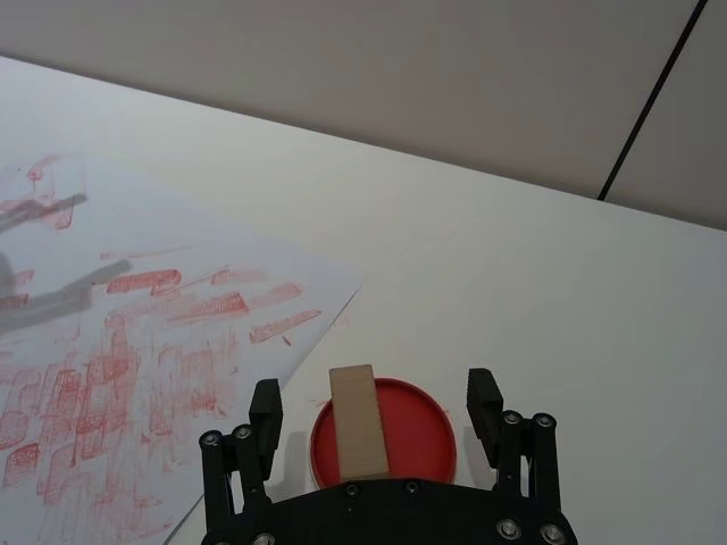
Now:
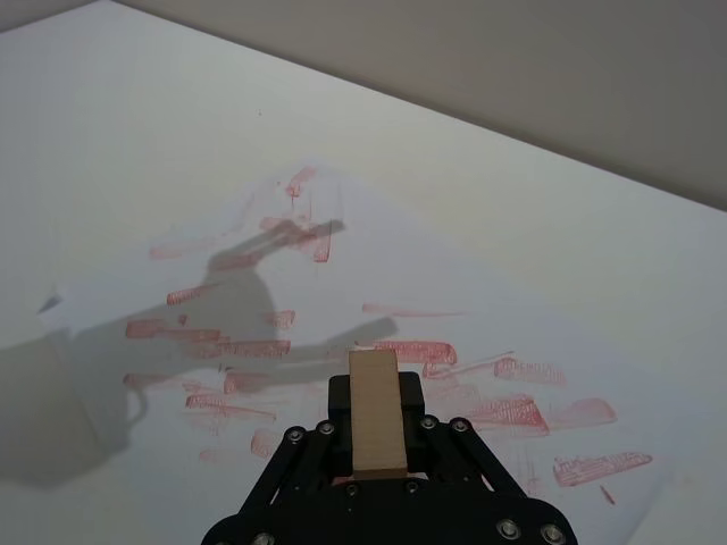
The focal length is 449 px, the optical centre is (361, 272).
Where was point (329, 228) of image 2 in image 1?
[72, 201]
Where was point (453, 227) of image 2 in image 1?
[186, 185]
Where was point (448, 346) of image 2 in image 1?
[174, 271]
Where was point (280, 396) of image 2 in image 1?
[17, 337]
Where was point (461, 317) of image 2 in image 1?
[187, 248]
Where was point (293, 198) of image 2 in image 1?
[35, 181]
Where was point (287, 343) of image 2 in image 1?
[25, 296]
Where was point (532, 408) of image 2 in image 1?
[238, 299]
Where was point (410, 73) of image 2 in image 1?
[148, 66]
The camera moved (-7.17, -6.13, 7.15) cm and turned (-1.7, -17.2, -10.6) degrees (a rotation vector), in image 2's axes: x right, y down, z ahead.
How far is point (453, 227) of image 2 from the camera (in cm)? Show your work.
In image 1: (186, 185)
Lens distortion: small
With the camera's turn undone = (186, 185) rotated by (1.7, 17.2, 10.6) degrees = (346, 160)
Shift in x = 346 - 453 = -107 px
Pixels from centre = 346 - 361 = -15 px
Depth = (focal length × move right - pixels from centre × move ahead) / shift = (449 × (-7.17) - (-15) × 7.15) / (-107) = (-3219.33 - (-107.25)) / (-107) = -3112.08 / (-107) = 29.1 cm
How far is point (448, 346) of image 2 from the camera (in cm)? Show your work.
In image 1: (174, 271)
Lens distortion: small
With the camera's turn undone = (174, 271) rotated by (1.7, 17.2, 10.6) degrees = (322, 238)
Shift in x = 322 - 448 = -126 px
Pixels from centre = 322 - 361 = -39 px
Depth = (focal length × move right - pixels from centre × move ahead) / shift = (449 × (-7.17) - (-39) × 7.15) / (-126) = (-3219.33 - (-278.85)) / (-126) = -2940.48 / (-126) = 23.3 cm
